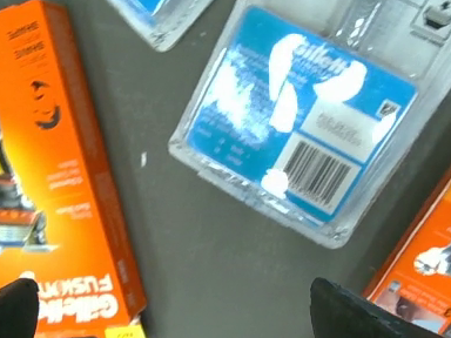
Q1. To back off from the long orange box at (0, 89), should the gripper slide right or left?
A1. right

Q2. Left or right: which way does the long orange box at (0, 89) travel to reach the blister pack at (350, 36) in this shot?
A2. right

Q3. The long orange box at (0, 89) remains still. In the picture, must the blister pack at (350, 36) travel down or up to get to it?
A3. down

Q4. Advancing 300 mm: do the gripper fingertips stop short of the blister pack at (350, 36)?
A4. no

